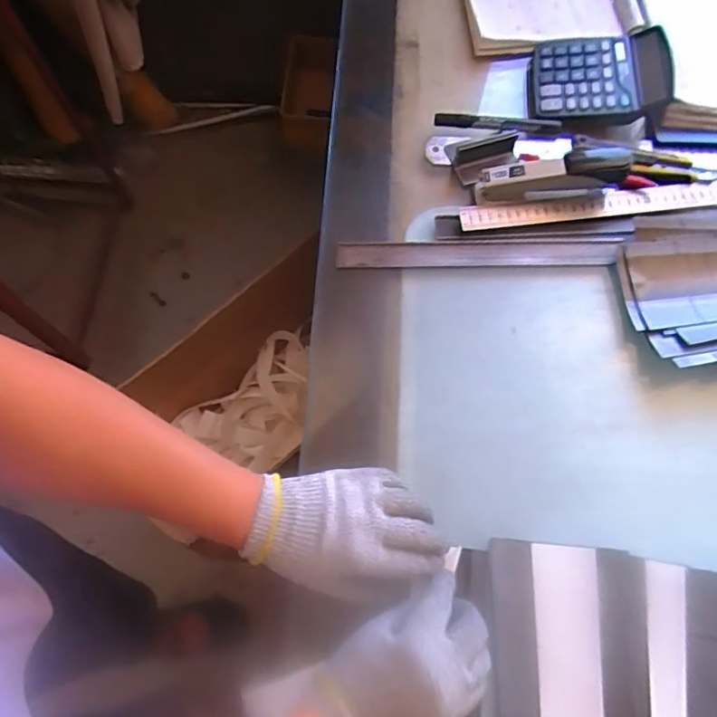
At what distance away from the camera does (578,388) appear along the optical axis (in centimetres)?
52.5

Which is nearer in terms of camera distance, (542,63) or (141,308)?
(542,63)

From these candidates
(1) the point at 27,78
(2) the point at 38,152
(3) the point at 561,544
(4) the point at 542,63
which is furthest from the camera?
(2) the point at 38,152

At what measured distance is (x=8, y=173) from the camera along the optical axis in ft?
5.32

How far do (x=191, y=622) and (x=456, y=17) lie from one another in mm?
1211

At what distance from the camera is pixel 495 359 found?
0.54m

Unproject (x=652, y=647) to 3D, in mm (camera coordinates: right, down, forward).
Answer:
(221, 217, 413)

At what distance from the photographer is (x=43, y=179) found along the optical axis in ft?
5.27

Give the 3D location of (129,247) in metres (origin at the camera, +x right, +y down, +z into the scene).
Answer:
(-0.631, -0.306, 1.518)

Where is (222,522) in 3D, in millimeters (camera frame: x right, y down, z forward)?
(-99, 119, 398)

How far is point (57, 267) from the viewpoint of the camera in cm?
165.0

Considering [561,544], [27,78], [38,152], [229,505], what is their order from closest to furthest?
1. [229,505]
2. [561,544]
3. [27,78]
4. [38,152]

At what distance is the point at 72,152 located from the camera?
154.5cm

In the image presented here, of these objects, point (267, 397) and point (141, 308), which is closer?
point (267, 397)

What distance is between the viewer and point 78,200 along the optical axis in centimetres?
156.5

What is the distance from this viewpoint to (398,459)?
502 mm

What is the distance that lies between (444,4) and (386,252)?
0.44 metres

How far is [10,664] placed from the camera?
364 millimetres

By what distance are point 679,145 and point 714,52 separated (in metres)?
0.32

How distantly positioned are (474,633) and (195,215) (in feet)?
4.62

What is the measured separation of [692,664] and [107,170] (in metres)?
1.68

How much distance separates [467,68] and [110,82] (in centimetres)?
110.2

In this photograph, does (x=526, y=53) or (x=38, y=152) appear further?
(x=38, y=152)
